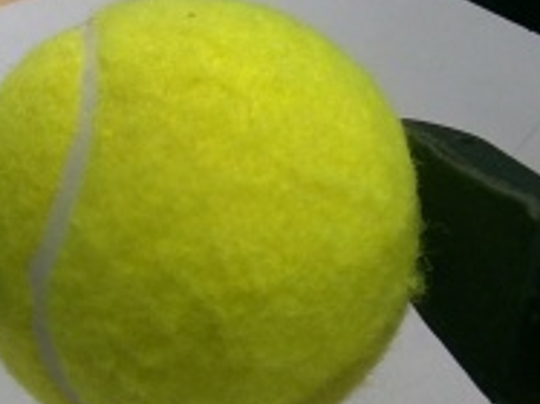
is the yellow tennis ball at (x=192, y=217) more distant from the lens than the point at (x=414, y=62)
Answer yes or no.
no
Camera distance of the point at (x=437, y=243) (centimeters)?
10.1 cm
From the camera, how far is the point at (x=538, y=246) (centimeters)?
8.3 cm
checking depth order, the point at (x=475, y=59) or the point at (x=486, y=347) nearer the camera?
the point at (x=486, y=347)
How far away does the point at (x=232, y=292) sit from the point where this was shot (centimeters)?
7.1 cm
